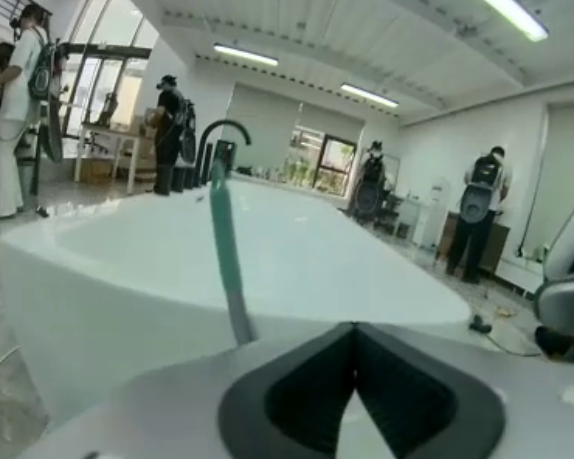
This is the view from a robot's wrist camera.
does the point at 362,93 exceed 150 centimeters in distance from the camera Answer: Yes.
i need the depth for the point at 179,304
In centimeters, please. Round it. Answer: Depth: 24 centimeters.
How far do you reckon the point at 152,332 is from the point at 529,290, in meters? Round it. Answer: About 3.25 meters.
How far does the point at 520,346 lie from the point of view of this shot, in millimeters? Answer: Approximately 941 millimeters.
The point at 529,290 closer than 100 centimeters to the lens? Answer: No.
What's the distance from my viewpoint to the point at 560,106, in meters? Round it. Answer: Estimated at 1.37 meters.
